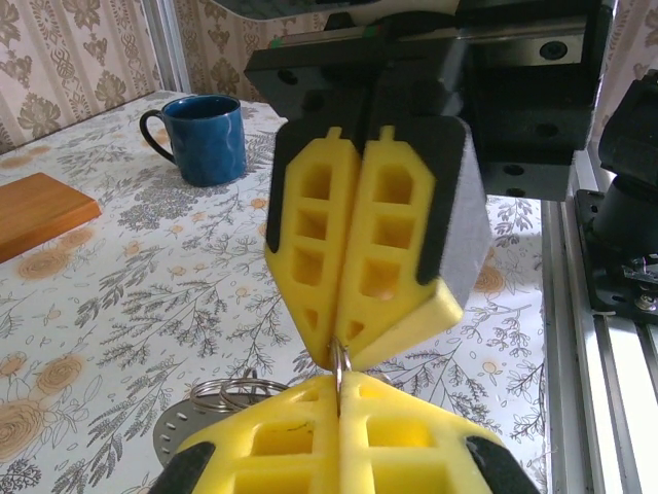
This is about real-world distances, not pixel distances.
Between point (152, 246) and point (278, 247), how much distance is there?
12.48 inches

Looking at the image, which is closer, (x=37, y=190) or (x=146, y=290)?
(x=146, y=290)

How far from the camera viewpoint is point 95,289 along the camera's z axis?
341mm

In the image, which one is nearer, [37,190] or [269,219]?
[269,219]

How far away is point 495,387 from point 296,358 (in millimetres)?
137

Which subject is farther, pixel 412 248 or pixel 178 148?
pixel 178 148

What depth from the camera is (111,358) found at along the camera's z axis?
0.935ft

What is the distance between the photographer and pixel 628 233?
1.142 ft

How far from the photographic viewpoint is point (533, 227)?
416mm

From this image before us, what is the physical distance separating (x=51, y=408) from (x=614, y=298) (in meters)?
0.421

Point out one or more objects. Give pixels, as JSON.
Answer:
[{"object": "thin wire ring", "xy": [339, 362]}]

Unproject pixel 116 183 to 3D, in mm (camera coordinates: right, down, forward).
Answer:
(-266, -79, 490)

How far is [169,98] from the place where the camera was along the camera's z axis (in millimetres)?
759

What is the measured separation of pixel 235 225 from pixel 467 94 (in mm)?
342

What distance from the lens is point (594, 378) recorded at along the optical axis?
0.273 metres

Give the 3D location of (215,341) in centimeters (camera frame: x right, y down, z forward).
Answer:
(-8.7, 7.0, 29.8)

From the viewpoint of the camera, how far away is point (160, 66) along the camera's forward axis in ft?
2.626

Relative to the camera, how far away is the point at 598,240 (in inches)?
14.75
